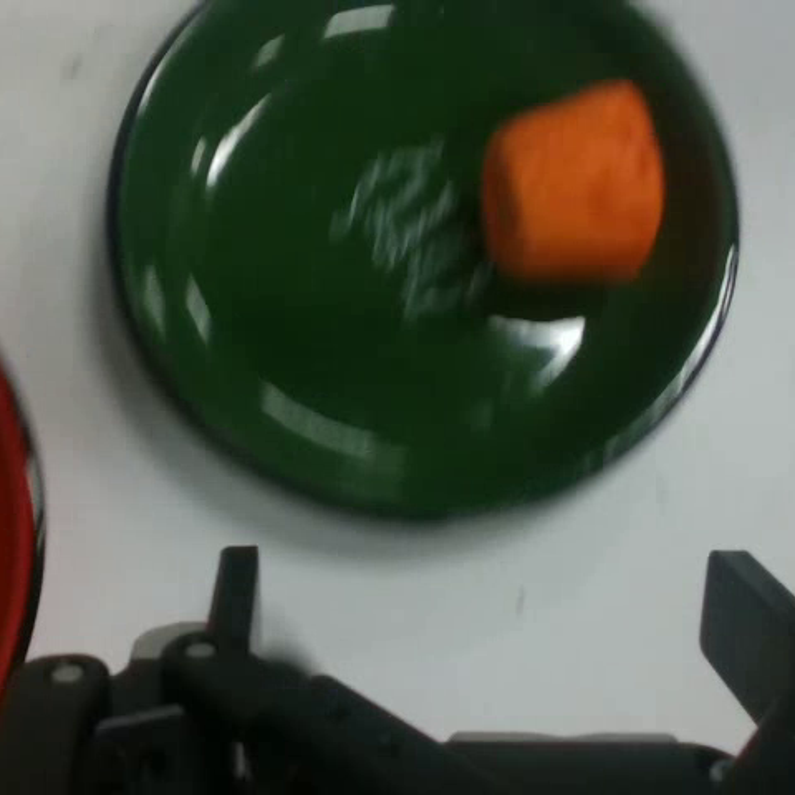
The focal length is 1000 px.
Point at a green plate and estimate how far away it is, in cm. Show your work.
Pixel: (280, 300)
Opposite edges: (113, 260), (737, 260)
Apparent size = 737 − 113 = 624 px
Real size ≈ 23.0 cm
Depth = focal length × real size / apparent size = 1000 × 23.0 / 624 = 36.9 cm
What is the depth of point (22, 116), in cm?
40.1
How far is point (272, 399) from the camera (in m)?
0.37
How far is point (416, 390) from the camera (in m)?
0.37
